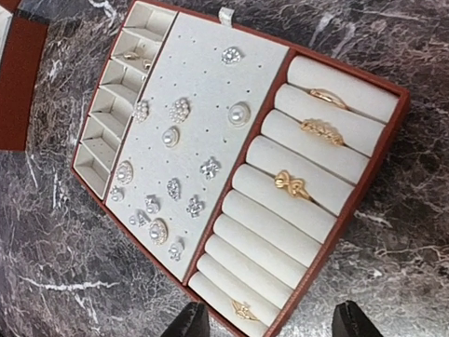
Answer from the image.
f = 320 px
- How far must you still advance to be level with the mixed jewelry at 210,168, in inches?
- 3.5 in
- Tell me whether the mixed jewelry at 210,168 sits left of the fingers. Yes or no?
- yes
